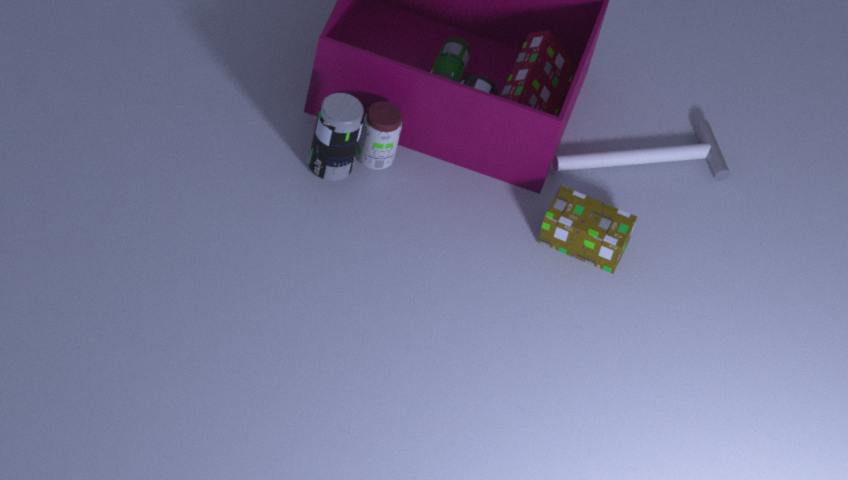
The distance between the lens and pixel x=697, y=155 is 4.85m.
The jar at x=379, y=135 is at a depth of 4.67m.
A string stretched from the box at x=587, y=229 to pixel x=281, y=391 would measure 0.57m.
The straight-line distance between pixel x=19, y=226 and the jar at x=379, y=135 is 0.58m.
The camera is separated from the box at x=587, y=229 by 4.64m.
